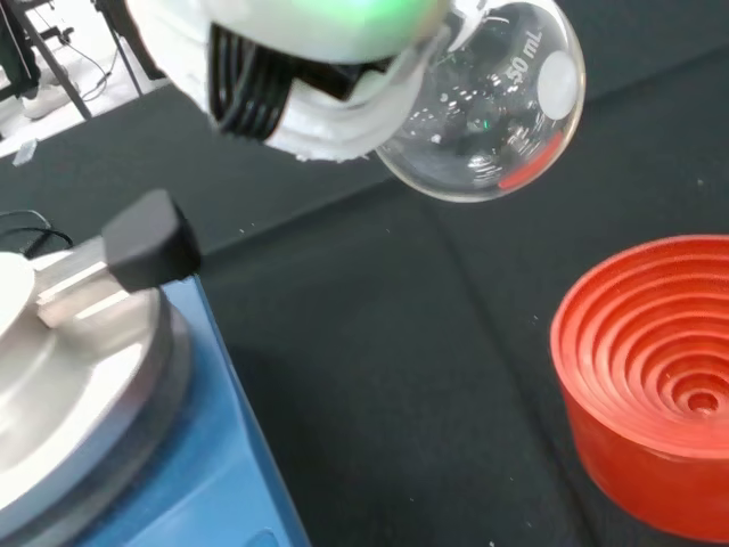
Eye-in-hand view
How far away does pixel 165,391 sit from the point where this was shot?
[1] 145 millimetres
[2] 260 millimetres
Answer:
[2]
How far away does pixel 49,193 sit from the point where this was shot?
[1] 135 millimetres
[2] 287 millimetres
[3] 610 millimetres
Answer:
[3]
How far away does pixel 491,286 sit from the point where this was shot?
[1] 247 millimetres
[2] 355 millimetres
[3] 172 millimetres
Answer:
[2]
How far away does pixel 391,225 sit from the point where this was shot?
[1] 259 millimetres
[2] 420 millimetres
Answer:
[2]
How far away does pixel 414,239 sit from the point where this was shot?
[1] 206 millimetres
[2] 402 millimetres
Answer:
[2]
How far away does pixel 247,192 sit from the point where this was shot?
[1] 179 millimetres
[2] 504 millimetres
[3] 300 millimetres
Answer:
[2]
